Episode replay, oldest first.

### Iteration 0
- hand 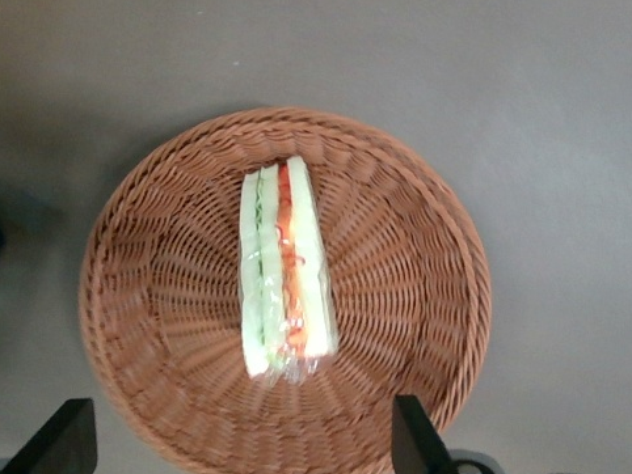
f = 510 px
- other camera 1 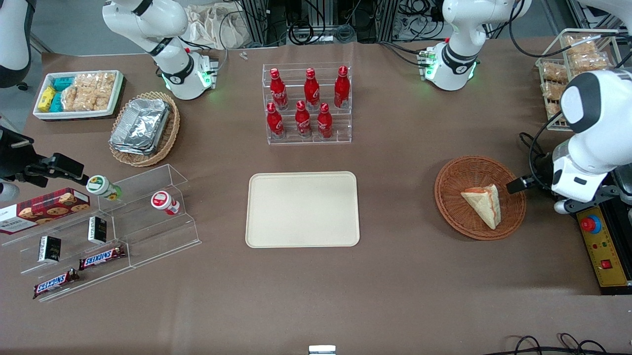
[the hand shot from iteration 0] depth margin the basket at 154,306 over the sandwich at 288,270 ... 10 cm

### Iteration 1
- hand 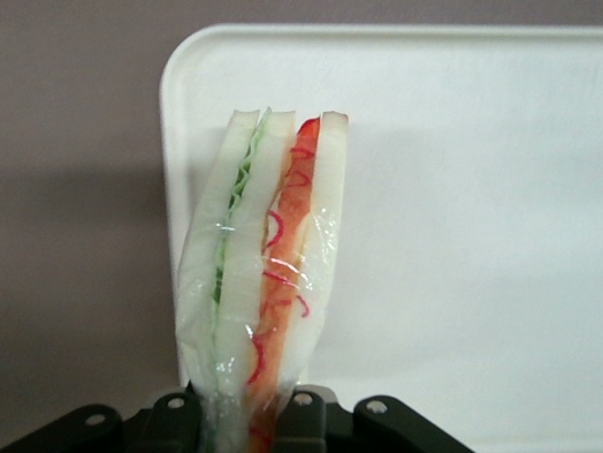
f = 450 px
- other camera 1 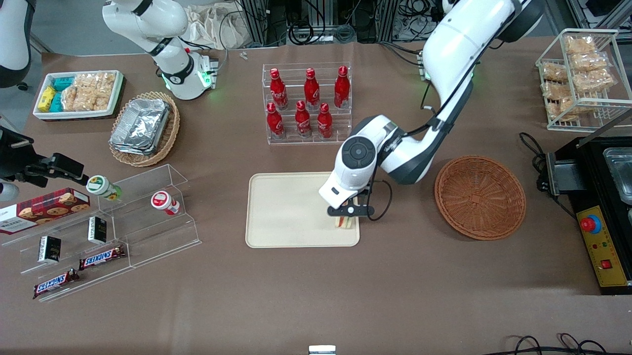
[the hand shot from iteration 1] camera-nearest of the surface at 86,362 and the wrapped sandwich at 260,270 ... the wrapped sandwich at 260,270
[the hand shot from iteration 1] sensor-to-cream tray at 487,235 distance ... 26 cm
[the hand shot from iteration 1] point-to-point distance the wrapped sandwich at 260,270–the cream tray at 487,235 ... 19 cm
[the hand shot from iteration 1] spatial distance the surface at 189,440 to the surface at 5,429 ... 25 cm
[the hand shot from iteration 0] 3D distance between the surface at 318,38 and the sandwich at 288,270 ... 18 cm
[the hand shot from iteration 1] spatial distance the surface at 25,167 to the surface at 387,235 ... 21 cm
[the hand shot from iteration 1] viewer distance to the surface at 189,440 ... 10 cm
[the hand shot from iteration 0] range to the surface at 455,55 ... 38 cm
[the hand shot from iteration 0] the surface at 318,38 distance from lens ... 37 cm
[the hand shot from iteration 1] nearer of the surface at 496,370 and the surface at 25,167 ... the surface at 25,167
